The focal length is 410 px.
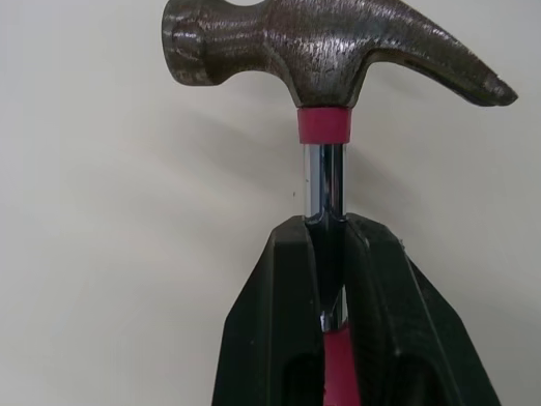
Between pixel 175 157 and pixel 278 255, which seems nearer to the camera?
pixel 278 255

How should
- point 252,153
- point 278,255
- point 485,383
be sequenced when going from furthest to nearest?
point 252,153, point 278,255, point 485,383

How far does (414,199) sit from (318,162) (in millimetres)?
48

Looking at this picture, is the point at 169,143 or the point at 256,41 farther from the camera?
the point at 169,143

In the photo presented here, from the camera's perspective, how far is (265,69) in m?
0.089

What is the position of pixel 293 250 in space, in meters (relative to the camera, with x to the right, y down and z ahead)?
(0.005, 0.009, 0.079)

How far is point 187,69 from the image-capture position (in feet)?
0.295

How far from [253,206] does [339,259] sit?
0.045 meters

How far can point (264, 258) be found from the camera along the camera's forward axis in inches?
3.16

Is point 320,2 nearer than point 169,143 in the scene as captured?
Yes

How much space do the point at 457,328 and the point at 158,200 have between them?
0.099 m

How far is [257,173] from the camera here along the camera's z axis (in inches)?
5.12

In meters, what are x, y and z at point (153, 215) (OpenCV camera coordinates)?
(-0.038, 0.004, 0.134)

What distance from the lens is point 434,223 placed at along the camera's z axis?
12.5cm

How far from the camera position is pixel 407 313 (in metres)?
0.063

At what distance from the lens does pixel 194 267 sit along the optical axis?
132 millimetres

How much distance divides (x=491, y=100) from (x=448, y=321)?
0.045 meters

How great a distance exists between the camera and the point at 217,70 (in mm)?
90

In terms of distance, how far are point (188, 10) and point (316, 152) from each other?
0.041 meters

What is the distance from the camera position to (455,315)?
0.215 ft

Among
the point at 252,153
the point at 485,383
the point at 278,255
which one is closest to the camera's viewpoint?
the point at 485,383

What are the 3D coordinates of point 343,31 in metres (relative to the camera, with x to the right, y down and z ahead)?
(0.015, -0.034, 0.080)

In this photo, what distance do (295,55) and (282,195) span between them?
5.4 centimetres
